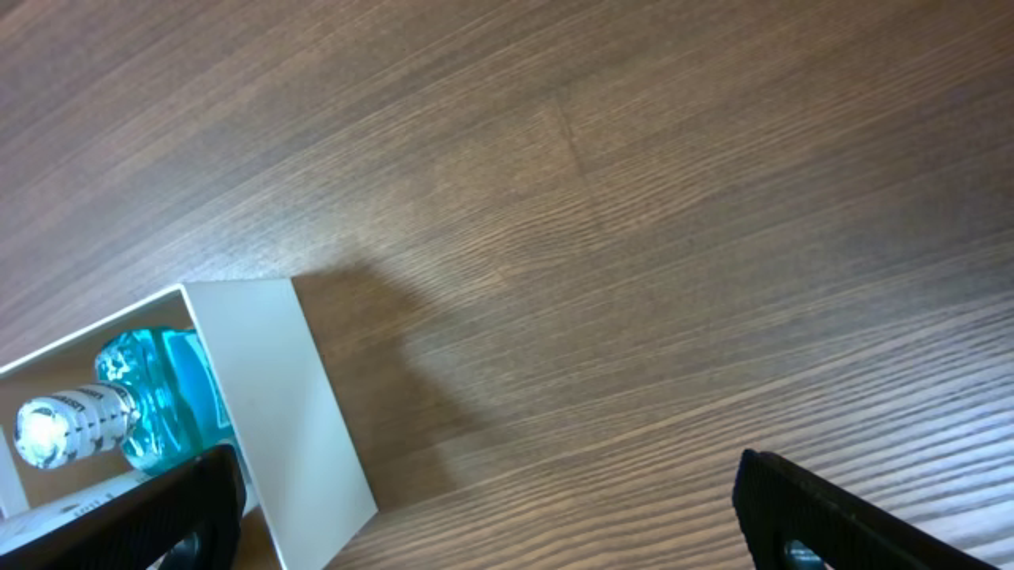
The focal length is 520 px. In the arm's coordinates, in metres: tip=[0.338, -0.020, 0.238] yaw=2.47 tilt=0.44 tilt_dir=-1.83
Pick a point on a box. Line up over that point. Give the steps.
Box: at (308, 485)
Where the gripper would land: (574, 326)
Gap right in the picture: about -0.159 m
Gap up in the picture: about -0.096 m
Picture right, in the arm's axes = (cos(yaw), sin(yaw)) = (cos(2.47), sin(2.47)) = (-0.783, 0.622)
Picture up, in the arm's axes = (-sin(yaw), cos(yaw)) = (-0.622, -0.783)
Move = gap right * picture right + gap up * picture up = -0.159 * (-0.783, 0.622) + (-0.096) * (-0.622, -0.783) = (0.184, -0.024) m
New position = tip + move = (0.338, -0.020) + (0.184, -0.024) = (0.522, -0.044) m
Distance to move = sqrt(0.184^2 + (-0.024)^2) = 0.186 m
Lined up to begin with (within 0.02 m)? 0.186 >= 0.02, so no
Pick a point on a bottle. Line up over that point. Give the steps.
Bottle: at (149, 410)
Where the gripper would land: (574, 326)
Gap right in the picture: about -0.202 m
Gap up in the picture: about -0.033 m
Picture right, in the arm's axes = (cos(yaw), sin(yaw)) = (cos(2.47), sin(2.47)) = (-0.783, 0.622)
Picture up, in the arm's axes = (-sin(yaw), cos(yaw)) = (-0.622, -0.783)
Move = gap right * picture right + gap up * picture up = -0.202 * (-0.783, 0.622) + (-0.033) * (-0.622, -0.783) = (0.179, -0.100) m
New position = tip + move = (0.338, -0.020) + (0.179, -0.100) = (0.517, -0.120) m
Distance to move = sqrt(0.179^2 + (-0.100)^2) = 0.205 m
Lined up to begin with (within 0.02 m)? 0.205 >= 0.02, so no
